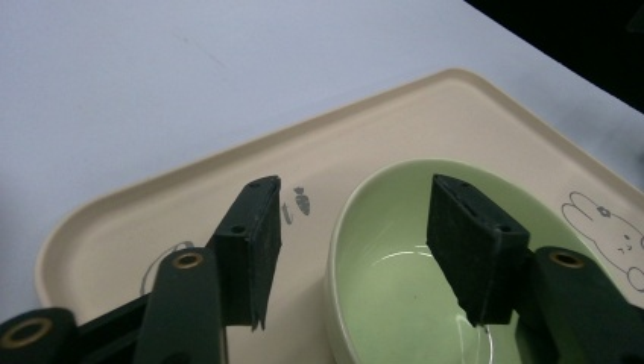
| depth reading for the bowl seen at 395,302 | 17.2cm |
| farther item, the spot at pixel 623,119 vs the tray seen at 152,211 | the spot at pixel 623,119 |
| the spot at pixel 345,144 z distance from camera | 23.6cm |
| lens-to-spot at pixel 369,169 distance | 22.8cm |
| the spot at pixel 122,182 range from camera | 17.6cm |
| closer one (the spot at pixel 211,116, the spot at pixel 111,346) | the spot at pixel 111,346 |
